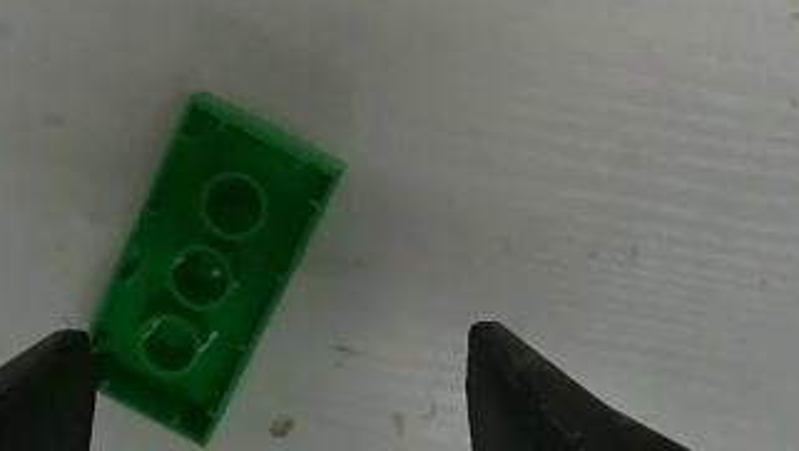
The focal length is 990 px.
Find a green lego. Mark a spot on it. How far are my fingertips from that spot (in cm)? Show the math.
Where the fingertips would meet: at (278, 346), depth ~ 14.9 cm
Green lego: at (240, 198), depth ~ 18.9 cm
Ahead = object depth - fingertip depth = 18.9 - 14.9 = 4.0 cm
Right of the fingertips ~ -0.9 cm
Down from the fingertips ~ -2.3 cm
Distance = sqrt(ahead**2 + right**2 + down**2) = sqrt(4.0**2 + (-0.9)**2 + (-2.3)**2) = 4.7 cm
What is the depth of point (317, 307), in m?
0.198
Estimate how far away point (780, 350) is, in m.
0.186
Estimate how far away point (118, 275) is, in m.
0.196
